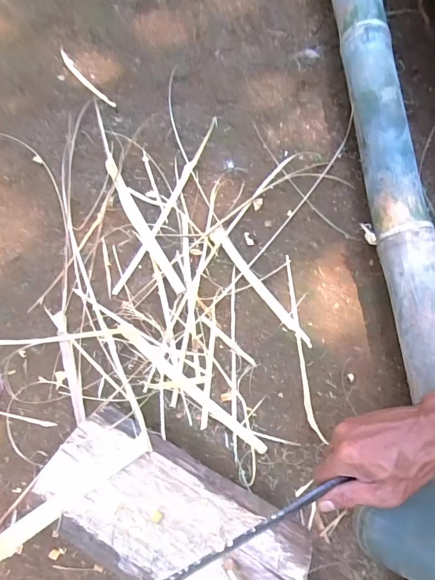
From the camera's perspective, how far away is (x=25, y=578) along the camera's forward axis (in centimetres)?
51.7

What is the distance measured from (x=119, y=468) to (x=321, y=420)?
0.926ft

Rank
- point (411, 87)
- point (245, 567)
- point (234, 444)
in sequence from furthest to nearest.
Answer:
point (411, 87) > point (234, 444) > point (245, 567)

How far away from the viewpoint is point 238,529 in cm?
41.7

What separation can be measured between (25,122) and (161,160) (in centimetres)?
25.4

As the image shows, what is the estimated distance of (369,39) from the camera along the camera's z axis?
692 millimetres

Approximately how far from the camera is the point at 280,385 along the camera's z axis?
23.67 inches

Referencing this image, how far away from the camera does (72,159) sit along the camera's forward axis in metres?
0.711

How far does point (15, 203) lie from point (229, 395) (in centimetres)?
44.8

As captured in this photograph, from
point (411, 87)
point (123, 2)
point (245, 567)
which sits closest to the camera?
point (245, 567)

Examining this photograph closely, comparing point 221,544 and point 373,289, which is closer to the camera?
point 221,544

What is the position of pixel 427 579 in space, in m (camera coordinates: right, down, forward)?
(0.204, 0.282, 0.422)

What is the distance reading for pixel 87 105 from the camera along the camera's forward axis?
77.2 centimetres

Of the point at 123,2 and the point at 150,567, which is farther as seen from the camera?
the point at 123,2

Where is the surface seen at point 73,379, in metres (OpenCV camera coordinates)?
(-0.197, 0.123, 0.591)

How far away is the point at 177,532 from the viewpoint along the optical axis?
1.364 ft

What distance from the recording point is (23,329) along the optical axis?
0.617 m

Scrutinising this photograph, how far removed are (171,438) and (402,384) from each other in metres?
0.329

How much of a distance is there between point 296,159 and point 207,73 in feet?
0.884

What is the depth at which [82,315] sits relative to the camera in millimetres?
618

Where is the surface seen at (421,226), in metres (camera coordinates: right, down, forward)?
(0.271, -0.084, 0.574)

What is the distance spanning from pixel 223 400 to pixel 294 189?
0.369 meters
